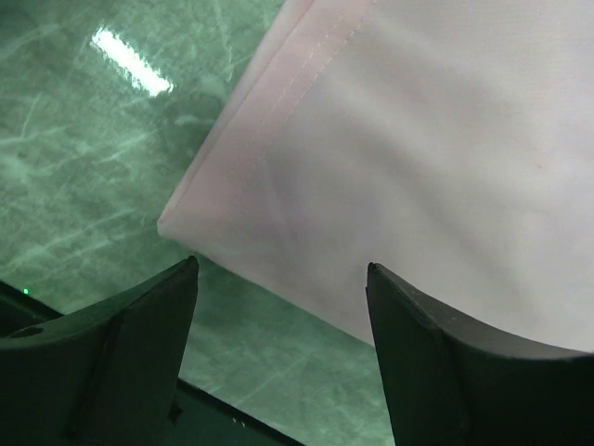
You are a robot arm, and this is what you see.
> Along the approach axis only, how far from the fingertips to the pink cloth at (413, 137)?
Around 3.8 centimetres forward.
> distance left right from fingers to the pink cloth at (413, 137)?
Looks like 5.2 centimetres to the right.
